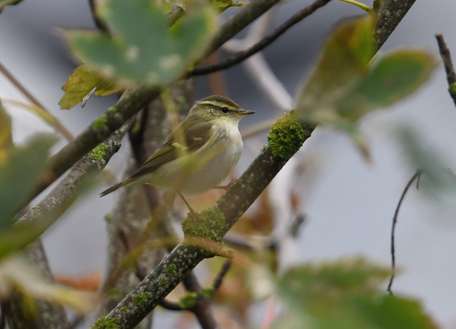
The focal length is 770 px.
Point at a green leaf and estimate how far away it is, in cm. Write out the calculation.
Position in the image: (357, 80)
Edges: (297, 113), (424, 51)
Apparent span = √((424 - 297)² + (113 - 51)²) = 141 px
Actual span ≈ 5.7 cm
Distance from the camera = focal length × actual span / apparent span = 770 × 5.7 / 141 = 31.1 cm
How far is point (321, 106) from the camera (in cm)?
31.1
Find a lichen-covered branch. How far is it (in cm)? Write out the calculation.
Position in the image: (73, 183)
Edges: (32, 224), (130, 120)
Apparent span = √((130 - 32)² + (224 - 120)²) = 143 px
Actual span ≈ 9.4 cm
Distance from the camera = focal length × actual span / apparent span = 770 × 9.4 / 143 = 50.6 cm
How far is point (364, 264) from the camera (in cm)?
30.6
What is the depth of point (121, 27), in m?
0.314
